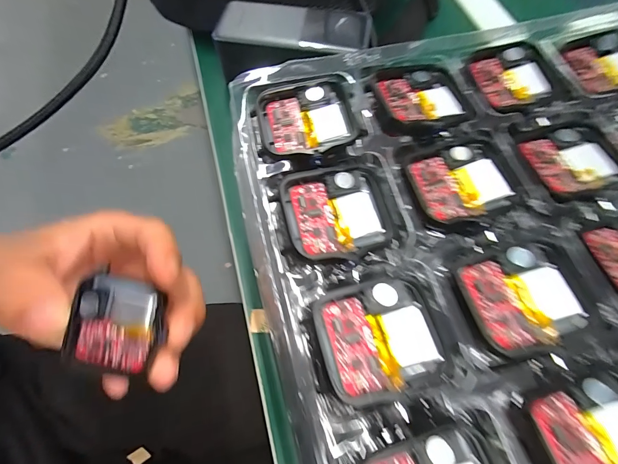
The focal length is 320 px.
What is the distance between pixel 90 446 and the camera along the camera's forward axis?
282mm

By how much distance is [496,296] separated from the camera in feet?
0.382

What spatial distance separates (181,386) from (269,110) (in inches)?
11.52

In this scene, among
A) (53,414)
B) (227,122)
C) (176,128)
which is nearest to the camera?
(53,414)

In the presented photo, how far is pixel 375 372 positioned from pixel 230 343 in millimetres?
257

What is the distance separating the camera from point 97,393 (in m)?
0.294

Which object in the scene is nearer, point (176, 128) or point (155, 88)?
point (176, 128)

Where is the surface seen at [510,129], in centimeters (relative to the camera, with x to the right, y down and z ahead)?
(9.3, -4.7, 14.7)

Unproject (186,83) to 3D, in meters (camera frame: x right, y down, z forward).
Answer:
(-0.476, -0.578, 1.228)

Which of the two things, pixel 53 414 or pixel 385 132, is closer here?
pixel 385 132

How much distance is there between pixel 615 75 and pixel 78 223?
0.297m

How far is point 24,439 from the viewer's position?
10.16 inches

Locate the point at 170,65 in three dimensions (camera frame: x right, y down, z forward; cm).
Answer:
(-51.4, -61.8, 117.7)

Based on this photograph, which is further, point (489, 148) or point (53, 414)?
point (53, 414)

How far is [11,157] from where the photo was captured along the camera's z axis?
3.461 feet

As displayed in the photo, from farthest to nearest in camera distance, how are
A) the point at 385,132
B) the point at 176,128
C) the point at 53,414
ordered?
the point at 176,128
the point at 53,414
the point at 385,132

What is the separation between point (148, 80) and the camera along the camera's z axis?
1.214 meters

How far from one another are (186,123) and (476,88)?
114.5cm

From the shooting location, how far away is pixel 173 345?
14.2 centimetres

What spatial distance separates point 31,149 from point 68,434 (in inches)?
45.52

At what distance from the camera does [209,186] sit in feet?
4.061

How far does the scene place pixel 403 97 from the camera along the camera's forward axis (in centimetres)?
15.0

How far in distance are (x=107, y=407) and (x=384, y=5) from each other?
475mm
